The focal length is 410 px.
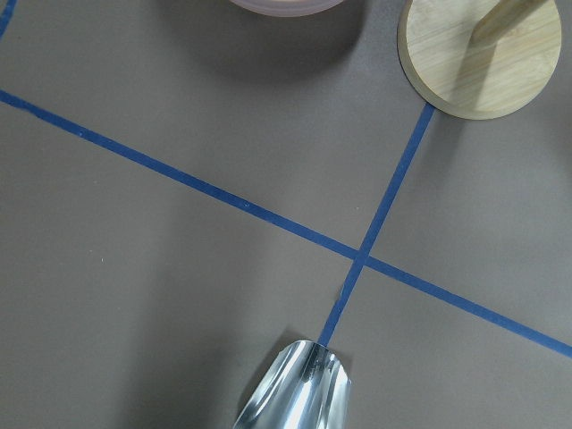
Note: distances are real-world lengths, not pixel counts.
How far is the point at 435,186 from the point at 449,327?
0.435 feet

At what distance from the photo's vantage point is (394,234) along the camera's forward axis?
387 millimetres

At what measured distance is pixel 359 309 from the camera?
15.17 inches

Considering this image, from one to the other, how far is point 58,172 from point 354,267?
0.950ft

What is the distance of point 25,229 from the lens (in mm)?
383

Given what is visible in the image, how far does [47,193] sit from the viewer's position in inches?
15.12

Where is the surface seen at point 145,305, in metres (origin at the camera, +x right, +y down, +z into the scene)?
(-0.132, 0.085, 0.383)

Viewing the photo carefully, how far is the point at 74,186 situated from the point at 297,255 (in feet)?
0.71

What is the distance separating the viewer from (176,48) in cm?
38.8

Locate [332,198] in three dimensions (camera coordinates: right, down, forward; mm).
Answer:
(43, -13, 387)

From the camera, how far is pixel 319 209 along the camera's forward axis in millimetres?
386

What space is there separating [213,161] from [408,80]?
0.653 feet

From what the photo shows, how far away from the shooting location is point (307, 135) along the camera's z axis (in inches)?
15.25

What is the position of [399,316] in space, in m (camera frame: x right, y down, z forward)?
(0.104, 0.097, 0.386)

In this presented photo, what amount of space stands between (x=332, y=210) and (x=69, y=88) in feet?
0.89

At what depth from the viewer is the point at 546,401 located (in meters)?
0.39

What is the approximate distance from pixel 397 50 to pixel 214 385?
357mm

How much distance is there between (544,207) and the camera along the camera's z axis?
389 mm
